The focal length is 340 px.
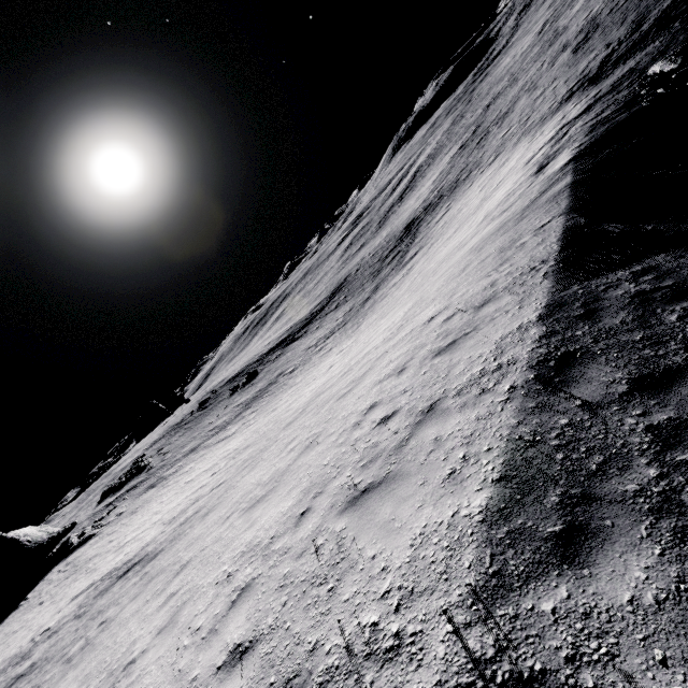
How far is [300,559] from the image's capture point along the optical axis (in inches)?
194

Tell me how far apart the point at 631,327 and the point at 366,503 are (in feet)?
15.5

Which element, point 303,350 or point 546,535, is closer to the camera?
point 546,535

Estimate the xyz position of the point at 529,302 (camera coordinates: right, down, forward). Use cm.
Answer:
(387, -86, 718)

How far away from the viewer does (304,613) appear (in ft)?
13.1

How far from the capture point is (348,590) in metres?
3.86

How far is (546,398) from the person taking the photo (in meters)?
4.58

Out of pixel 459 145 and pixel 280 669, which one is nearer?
pixel 280 669

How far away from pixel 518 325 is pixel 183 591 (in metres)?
8.49

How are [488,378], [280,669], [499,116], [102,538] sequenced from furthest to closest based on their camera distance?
[499,116] → [102,538] → [488,378] → [280,669]

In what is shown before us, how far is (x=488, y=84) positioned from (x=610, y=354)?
84.9 meters

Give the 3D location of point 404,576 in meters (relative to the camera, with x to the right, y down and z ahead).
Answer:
(0.62, 2.39, 3.53)

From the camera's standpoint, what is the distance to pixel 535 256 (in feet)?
30.2

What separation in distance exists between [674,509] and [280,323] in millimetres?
76403

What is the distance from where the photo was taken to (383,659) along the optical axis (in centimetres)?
297

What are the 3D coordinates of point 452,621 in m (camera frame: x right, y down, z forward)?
(0.90, 2.31, 2.86)

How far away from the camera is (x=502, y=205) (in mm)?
18703

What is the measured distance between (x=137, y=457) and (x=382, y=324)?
38660 mm

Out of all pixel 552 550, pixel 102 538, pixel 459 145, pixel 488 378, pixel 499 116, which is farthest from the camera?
pixel 459 145

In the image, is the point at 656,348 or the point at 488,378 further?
the point at 488,378

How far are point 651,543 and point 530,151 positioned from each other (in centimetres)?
2899

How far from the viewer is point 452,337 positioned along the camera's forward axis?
843 cm

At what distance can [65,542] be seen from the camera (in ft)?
80.9
